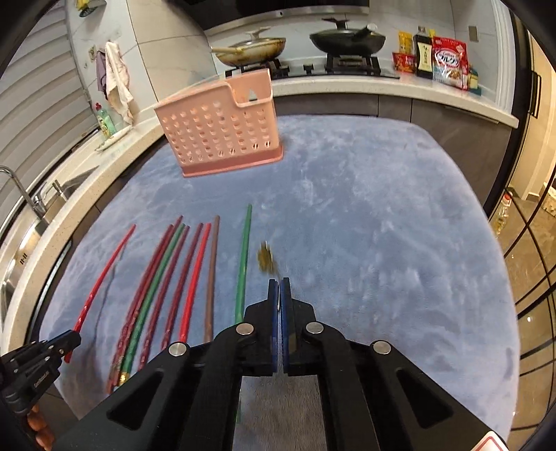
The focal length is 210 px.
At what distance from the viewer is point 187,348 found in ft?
0.21

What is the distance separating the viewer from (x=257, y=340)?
0.07 meters

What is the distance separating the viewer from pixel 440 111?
19.15 inches

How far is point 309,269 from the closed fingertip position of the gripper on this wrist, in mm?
76

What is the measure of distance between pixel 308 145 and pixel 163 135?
1.684 ft

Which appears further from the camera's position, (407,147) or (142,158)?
(142,158)

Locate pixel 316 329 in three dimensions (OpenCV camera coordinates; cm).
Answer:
(1.4, 3.6, 7.5)

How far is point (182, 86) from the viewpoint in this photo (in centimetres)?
77.3

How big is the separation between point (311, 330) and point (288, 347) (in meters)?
0.01

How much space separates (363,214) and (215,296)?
18.2 cm

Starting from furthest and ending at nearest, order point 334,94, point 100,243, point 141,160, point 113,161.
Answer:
point 334,94
point 141,160
point 113,161
point 100,243

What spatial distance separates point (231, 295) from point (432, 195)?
27.6 cm

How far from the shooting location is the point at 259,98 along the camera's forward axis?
0.975ft

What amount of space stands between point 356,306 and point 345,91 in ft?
2.10

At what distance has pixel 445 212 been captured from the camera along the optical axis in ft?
0.69

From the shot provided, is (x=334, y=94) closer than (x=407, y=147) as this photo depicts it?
No

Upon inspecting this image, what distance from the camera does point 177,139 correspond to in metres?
0.30

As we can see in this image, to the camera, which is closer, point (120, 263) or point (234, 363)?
point (234, 363)

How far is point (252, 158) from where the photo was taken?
0.33 m

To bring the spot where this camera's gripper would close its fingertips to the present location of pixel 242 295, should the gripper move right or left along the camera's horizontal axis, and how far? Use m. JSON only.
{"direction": "left", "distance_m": 0.035}

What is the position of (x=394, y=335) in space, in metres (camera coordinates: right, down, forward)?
(0.095, 0.084, 0.144)

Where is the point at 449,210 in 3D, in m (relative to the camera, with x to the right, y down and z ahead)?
(0.218, -0.029, 0.212)

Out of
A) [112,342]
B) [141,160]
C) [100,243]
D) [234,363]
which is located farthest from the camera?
[141,160]

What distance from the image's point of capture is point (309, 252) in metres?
0.21

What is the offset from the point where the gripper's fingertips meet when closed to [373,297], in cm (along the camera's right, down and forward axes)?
(8.1, 2.0, 4.1)

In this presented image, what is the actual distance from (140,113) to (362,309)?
1.04 meters

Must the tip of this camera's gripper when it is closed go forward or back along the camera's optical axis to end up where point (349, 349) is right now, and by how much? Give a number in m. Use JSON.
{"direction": "back", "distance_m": 0.065}
